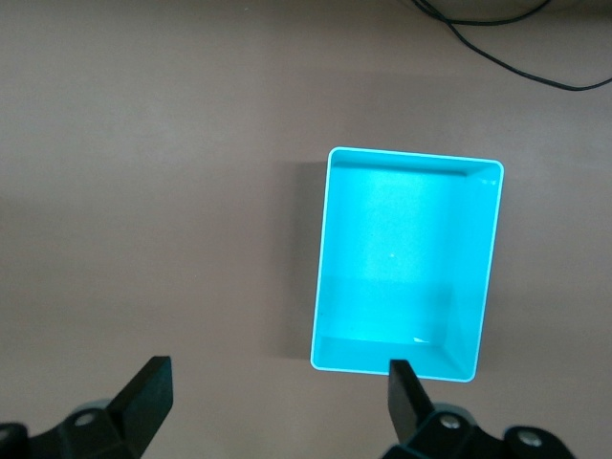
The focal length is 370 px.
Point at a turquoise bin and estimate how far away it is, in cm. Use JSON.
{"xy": [411, 217], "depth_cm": 61.5}
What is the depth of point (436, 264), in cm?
62.2
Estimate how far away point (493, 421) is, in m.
0.646
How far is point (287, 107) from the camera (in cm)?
60.3
